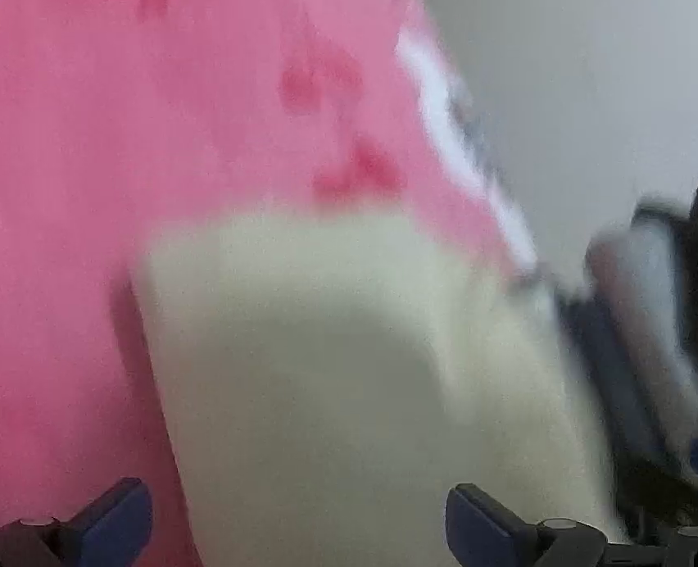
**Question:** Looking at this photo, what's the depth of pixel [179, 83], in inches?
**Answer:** 12.4 inches.

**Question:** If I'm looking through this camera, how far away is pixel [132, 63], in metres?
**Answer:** 0.292 metres.

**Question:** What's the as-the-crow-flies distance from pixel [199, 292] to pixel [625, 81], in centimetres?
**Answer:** 133.4 centimetres.

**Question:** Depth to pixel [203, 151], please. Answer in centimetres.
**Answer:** 30.5 centimetres.

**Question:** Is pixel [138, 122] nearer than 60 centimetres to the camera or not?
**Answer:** Yes.

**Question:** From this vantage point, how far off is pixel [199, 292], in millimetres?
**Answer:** 203 millimetres.

